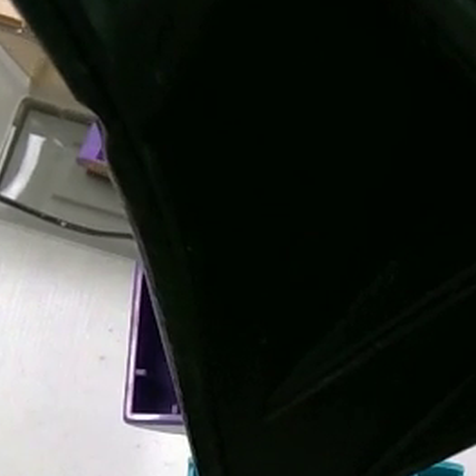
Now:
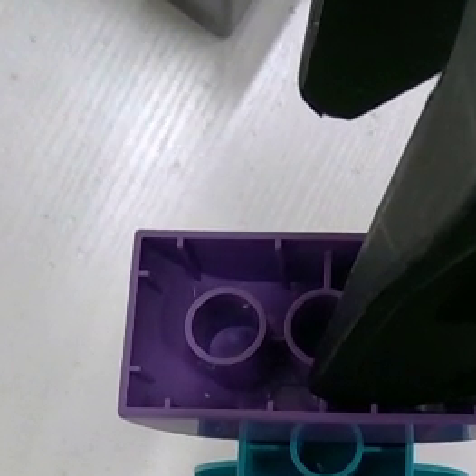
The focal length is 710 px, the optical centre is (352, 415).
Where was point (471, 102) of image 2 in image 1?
moved
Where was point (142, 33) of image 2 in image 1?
hidden
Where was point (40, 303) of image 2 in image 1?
out of view
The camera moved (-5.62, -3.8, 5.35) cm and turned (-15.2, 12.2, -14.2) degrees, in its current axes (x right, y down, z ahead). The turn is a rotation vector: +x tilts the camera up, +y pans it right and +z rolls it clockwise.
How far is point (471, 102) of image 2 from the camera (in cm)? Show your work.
Match in image 1: it moved, so can't triangulate
Depth by eye ~ 5.1 cm
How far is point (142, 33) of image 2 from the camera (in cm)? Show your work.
Match in image 1: hidden, so can't triangulate
Depth by eye ~ 26.7 cm
